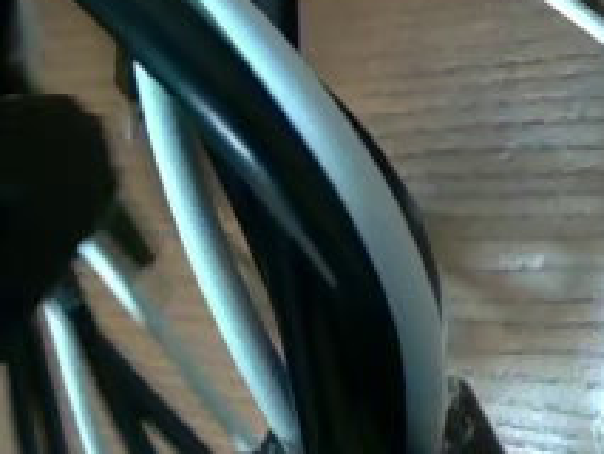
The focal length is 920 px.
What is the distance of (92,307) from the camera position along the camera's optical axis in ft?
0.768

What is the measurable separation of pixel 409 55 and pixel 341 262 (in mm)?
86

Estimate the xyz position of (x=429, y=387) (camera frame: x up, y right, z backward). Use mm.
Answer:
(-13, 11, -79)

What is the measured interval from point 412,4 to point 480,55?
1.5 centimetres

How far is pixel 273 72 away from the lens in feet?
0.249

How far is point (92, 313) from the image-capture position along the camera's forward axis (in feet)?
0.768

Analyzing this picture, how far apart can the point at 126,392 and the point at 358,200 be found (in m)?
0.171

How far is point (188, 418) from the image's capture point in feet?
0.741

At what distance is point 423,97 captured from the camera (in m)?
0.155

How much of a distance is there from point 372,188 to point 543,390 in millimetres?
97

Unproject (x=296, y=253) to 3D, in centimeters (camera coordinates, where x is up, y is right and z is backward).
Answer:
(-0.2, 0.0, -7.7)

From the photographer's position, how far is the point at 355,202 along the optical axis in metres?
0.076

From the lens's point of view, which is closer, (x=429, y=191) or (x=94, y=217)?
(x=94, y=217)

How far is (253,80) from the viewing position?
7.5 cm

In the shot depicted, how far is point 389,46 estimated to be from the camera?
0.156m

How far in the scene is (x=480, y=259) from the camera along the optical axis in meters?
0.160

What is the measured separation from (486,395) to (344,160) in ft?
0.339

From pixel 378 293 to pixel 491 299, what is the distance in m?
0.089

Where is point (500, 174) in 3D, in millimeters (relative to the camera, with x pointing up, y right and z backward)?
(9, 33, -152)
